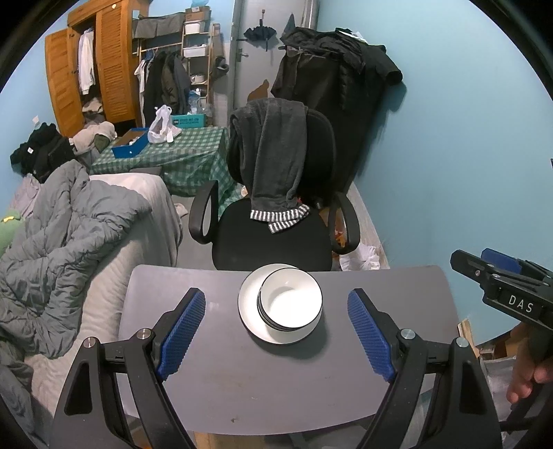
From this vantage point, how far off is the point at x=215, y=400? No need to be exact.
From the viewpoint of this photo, the point at x=215, y=400 is 31 centimeters away.
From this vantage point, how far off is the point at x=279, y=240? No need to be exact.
From the viewpoint of this photo, the point at x=279, y=240 is 84 centimeters away.
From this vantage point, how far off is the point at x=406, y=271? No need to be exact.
From the viewpoint of this photo, the point at x=406, y=271 is 55 centimeters away.
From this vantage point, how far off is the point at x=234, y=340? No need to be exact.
From the viewpoint of this photo, the point at x=234, y=340 is 39 centimeters away.
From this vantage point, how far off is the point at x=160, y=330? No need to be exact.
From the viewpoint of this photo, the point at x=160, y=330 is 8 centimeters away.
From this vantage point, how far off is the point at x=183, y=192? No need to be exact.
From the viewpoint of this photo, the point at x=183, y=192 is 150 centimeters away.
